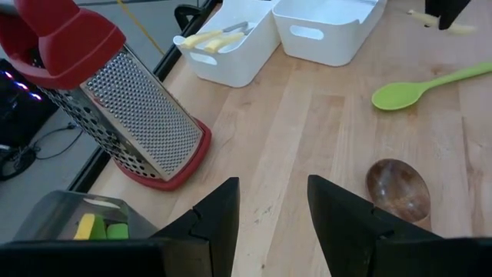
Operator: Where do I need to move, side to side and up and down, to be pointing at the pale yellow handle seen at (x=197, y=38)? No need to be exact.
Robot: Move 92 mm to the left and 73 mm up to align with the pale yellow handle seen at (x=197, y=38).
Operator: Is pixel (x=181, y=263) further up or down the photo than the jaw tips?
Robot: Pixel (x=181, y=263) is further down in the photo.
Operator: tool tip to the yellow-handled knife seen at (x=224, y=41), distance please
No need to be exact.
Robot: Something like 326 mm.
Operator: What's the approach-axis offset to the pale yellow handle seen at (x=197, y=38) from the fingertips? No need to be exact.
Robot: Around 327 mm forward.
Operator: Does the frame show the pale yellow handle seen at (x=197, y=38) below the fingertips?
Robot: No.
